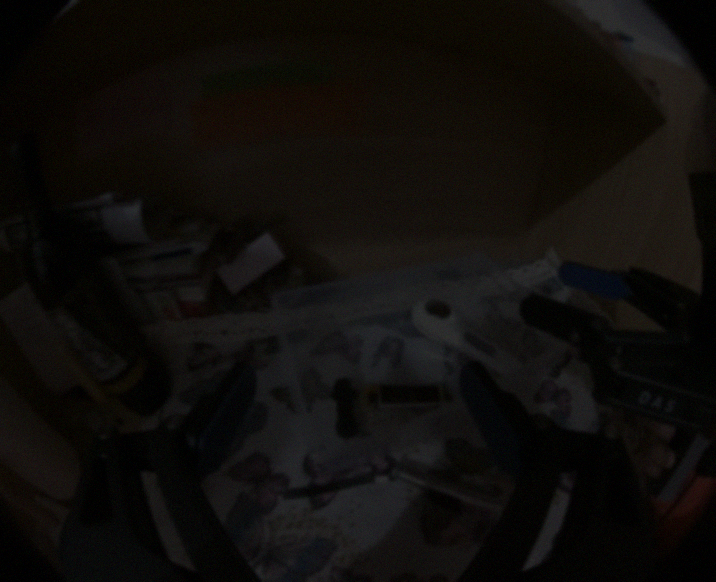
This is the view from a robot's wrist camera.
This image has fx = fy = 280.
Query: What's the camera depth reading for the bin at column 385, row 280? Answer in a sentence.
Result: Seen from the camera, the bin at column 385, row 280 lies at a depth of 29.7 centimeters.
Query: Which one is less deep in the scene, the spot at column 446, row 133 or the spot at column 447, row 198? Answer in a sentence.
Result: Between the spot at column 446, row 133 and the spot at column 447, row 198, the one closer to the camera is the spot at column 446, row 133.
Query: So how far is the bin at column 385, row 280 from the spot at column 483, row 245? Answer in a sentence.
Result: The straight-line distance between the bin at column 385, row 280 and the spot at column 483, row 245 is 24.6 centimeters.
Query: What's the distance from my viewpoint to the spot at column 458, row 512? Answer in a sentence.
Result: The spot at column 458, row 512 sits 15.5 centimeters from the camera.
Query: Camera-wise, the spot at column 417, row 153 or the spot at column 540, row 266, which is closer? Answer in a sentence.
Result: Comparing how far the spot at column 417, row 153 and the spot at column 540, row 266 are from the camera, the nearer is the spot at column 417, row 153.
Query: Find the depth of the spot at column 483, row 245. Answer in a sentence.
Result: The scene depth at the spot at column 483, row 245 is 44.1 centimeters.
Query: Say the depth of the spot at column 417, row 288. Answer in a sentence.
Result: Relative to the camera, the spot at column 417, row 288 sits at a depth of 35.7 centimeters.
